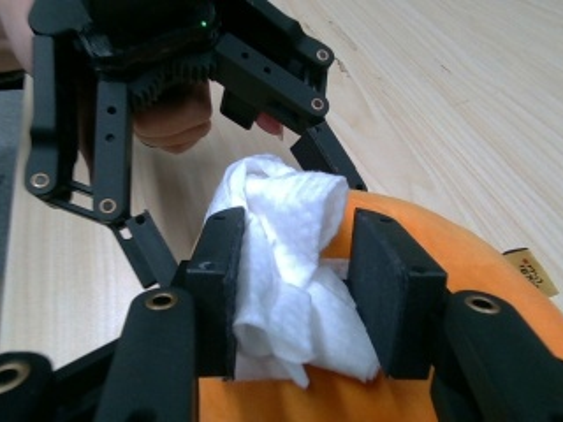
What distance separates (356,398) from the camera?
8.4cm

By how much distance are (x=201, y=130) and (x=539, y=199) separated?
20.7 centimetres

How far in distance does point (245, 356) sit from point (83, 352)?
0.458 ft

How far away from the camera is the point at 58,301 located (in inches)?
7.69

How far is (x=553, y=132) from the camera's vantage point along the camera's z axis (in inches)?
10.97

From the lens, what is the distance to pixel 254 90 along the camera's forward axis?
0.484 ft

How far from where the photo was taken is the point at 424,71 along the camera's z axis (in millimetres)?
325

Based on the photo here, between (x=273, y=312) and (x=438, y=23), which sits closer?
(x=273, y=312)

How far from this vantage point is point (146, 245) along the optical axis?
120 mm

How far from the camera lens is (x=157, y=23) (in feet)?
0.42

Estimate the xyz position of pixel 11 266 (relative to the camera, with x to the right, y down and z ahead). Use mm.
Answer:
(-154, 32, 208)

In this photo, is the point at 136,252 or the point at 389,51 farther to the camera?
the point at 389,51

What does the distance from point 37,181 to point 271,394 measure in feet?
0.31

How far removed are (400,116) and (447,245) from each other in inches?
8.24

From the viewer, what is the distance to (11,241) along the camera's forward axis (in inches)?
8.57

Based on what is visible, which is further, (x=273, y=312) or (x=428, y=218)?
(x=428, y=218)

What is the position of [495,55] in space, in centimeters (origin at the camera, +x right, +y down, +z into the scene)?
(18.5, -13.5, 34.1)
